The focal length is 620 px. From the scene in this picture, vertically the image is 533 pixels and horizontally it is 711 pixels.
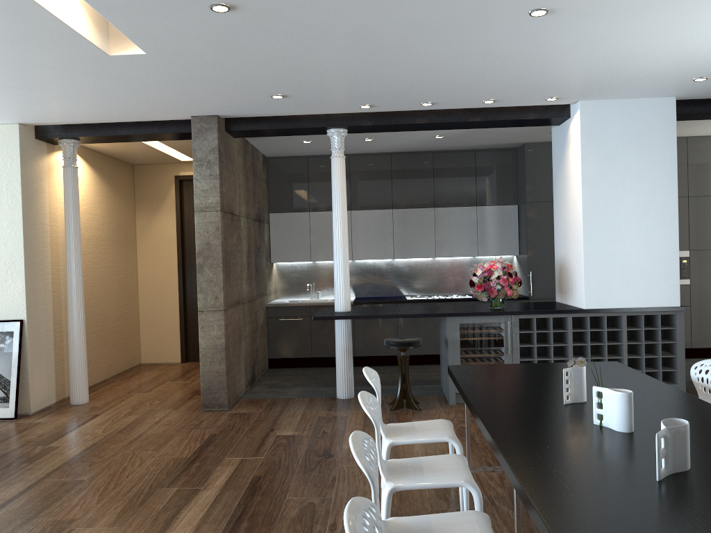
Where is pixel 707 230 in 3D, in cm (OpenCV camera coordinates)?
(471, -48, 825)

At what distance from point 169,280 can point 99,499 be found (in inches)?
216

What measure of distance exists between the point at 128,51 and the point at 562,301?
16.4 feet

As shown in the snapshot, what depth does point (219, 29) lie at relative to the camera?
12.8ft

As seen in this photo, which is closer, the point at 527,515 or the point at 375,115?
the point at 527,515

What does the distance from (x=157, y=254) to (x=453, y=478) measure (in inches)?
284

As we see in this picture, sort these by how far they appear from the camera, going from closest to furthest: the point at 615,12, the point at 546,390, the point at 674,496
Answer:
the point at 674,496 < the point at 546,390 < the point at 615,12

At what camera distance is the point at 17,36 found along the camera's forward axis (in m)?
3.91

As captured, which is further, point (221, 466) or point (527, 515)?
point (221, 466)

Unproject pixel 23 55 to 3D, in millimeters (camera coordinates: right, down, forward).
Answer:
(-2301, -1463, 4274)

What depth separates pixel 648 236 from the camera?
607 cm

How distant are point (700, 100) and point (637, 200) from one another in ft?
4.29

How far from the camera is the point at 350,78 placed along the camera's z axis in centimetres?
507

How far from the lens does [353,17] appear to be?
3.77 m

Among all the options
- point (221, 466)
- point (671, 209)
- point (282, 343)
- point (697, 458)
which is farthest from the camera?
point (282, 343)

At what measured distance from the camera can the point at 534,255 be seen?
8.35m

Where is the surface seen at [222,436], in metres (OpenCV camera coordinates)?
(-1.15, 1.48, 5.34)

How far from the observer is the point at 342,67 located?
188 inches

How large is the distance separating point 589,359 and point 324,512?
3.57 m

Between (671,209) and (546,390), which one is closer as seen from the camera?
(546,390)

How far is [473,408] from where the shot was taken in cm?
321

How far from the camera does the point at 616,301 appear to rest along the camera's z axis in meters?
6.09

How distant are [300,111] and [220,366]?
2.70 m
